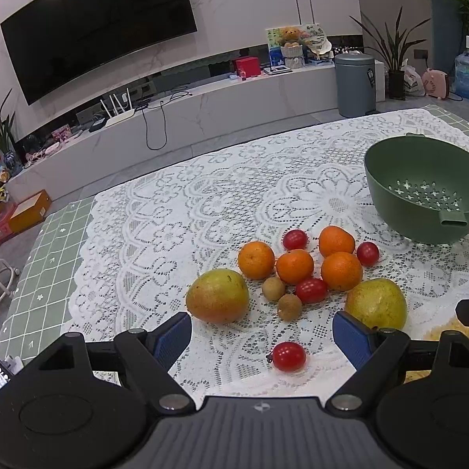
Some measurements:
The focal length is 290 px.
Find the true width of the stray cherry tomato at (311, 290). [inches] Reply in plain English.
The stray cherry tomato at (311, 290) has a width of 1.5 inches.
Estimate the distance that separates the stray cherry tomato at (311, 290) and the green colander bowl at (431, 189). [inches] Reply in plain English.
Going straight from the stray cherry tomato at (311, 290) to the green colander bowl at (431, 189) covers 11.6 inches.
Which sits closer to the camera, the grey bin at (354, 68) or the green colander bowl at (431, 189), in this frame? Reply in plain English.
The nearer to the camera, of the grey bin at (354, 68) and the green colander bowl at (431, 189), is the green colander bowl.
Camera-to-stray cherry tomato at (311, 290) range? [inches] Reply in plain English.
Seen from the camera, the stray cherry tomato at (311, 290) lies at a depth of 12.4 inches.
